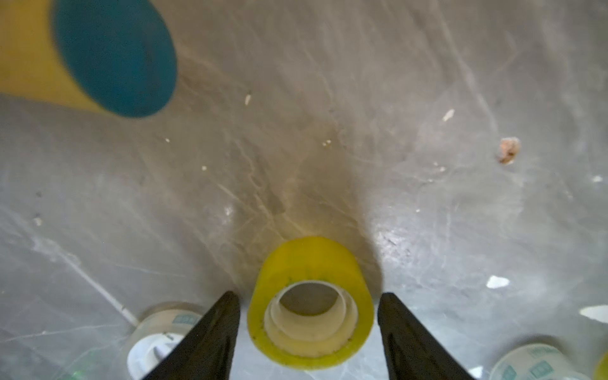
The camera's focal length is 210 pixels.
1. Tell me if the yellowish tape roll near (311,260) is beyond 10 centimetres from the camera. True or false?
False
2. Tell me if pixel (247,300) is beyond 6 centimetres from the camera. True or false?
True
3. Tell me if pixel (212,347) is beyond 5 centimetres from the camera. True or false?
True
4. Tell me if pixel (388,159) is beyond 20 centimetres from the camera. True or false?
False
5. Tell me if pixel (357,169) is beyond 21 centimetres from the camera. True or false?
False
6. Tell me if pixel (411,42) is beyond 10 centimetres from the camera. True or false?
False
